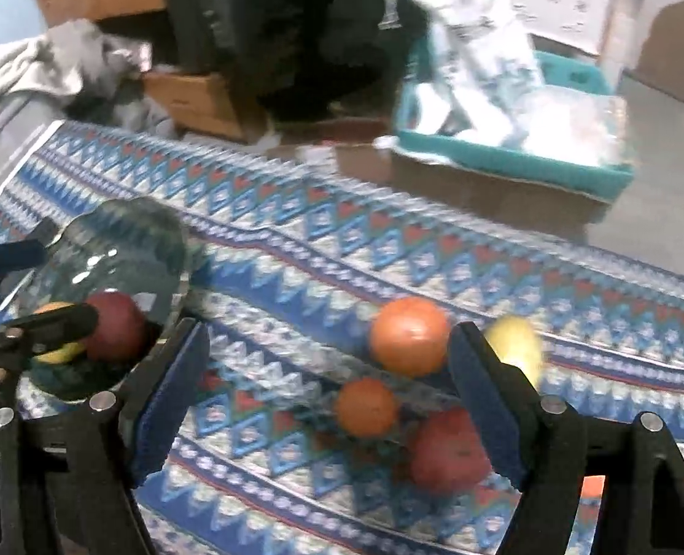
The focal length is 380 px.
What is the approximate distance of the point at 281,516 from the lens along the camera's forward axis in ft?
0.847

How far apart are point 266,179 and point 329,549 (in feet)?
1.240

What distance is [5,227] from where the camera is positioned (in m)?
0.438

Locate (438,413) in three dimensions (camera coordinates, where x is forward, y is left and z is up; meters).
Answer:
(0.271, -0.073, -0.105)

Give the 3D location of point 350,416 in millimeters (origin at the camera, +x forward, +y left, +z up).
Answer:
(268, -7, -104)

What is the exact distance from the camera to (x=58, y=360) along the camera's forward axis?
0.994ft

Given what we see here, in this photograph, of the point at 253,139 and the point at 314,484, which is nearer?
the point at 314,484

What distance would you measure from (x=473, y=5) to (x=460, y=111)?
17.1 cm

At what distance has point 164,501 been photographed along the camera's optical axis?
24.8 centimetres

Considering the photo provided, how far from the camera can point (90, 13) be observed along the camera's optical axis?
67.9 centimetres

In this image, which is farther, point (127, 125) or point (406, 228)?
point (127, 125)

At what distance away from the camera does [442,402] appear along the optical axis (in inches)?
11.97

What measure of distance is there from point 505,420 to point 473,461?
0.192 meters

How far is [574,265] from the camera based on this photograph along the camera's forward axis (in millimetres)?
320

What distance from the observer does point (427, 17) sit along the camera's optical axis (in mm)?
492

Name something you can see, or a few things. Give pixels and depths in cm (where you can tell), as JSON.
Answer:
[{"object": "yellow fruit", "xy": [57, 355]}, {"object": "red apple", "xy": [447, 452], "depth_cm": 23.5}]

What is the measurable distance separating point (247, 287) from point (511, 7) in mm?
572

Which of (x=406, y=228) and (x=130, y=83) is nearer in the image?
(x=406, y=228)
